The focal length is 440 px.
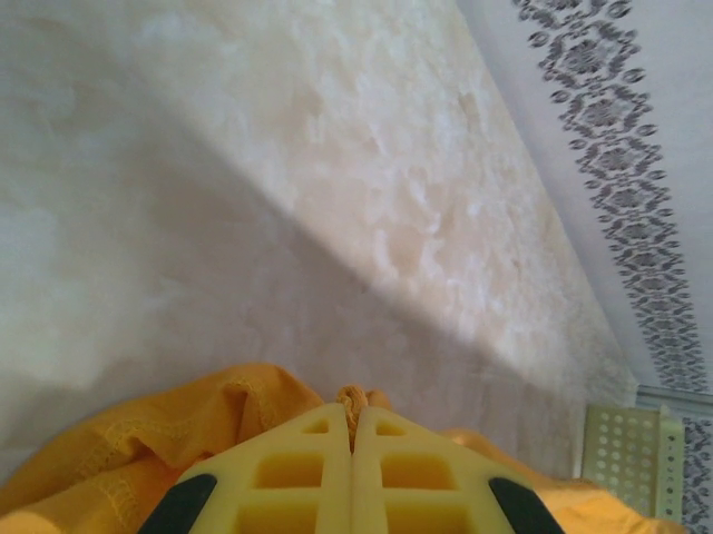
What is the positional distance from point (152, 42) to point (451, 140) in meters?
0.222

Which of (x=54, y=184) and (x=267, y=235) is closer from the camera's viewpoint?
(x=54, y=184)

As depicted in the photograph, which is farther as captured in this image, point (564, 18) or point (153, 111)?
point (564, 18)

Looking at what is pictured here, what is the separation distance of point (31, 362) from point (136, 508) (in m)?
0.057

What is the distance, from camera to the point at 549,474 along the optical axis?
475mm

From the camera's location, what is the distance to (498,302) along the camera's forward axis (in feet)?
1.254

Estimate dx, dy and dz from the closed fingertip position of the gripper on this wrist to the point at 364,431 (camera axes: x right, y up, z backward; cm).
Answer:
(0.2, 0.5, 1.5)

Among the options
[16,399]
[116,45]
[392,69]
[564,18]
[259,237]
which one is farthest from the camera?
[564,18]

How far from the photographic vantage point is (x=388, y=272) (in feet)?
0.887

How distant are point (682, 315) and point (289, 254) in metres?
0.633

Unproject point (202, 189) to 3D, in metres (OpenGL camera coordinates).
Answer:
(-0.061, 0.034, -0.181)

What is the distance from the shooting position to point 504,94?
394mm

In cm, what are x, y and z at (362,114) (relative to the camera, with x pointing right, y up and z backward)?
(0.8, 9.1, -25.4)

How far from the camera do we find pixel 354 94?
250 millimetres

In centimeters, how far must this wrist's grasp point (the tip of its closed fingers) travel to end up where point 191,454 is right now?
8.1

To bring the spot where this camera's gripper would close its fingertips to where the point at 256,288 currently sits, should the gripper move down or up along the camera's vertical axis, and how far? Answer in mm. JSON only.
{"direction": "up", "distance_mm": 26}

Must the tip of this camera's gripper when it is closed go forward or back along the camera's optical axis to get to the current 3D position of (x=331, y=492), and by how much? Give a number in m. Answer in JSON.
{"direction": "back", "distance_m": 0.033}

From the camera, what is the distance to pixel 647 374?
79.4cm

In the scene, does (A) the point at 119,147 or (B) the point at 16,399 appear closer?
(B) the point at 16,399

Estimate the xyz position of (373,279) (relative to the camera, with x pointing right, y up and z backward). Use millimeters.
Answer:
(15, -5, -260)

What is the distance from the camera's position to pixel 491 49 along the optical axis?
0.364 metres

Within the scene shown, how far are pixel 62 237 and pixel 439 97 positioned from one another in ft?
0.856

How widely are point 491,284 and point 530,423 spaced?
0.166 meters

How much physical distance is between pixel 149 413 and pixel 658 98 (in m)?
0.426

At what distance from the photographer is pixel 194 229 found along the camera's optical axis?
7.02 inches

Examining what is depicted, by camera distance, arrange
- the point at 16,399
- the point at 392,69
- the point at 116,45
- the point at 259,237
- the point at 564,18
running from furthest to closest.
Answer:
the point at 564,18 → the point at 392,69 → the point at 259,237 → the point at 116,45 → the point at 16,399

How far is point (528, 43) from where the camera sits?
0.351 m
